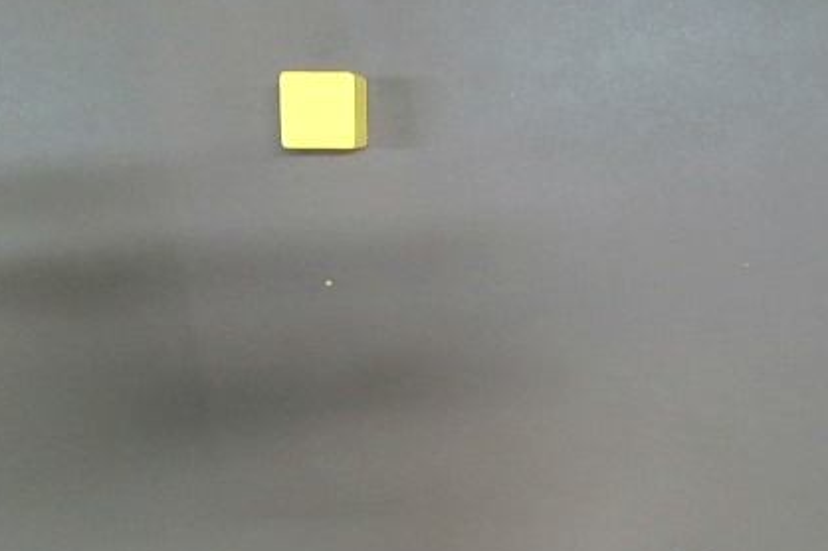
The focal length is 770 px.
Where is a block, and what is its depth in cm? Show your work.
Location: (321, 111)
Edges: (280, 110), (367, 110)
Size in pixels = 367 - 280 = 87 px
Real size ≈ 5.7 cm
Depth = focal length × real size / size in pixels = 770 × 5.7 / 87 = 50.4 cm
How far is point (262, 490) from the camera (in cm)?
61.7
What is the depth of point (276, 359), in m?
0.594
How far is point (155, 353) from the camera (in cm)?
59.5
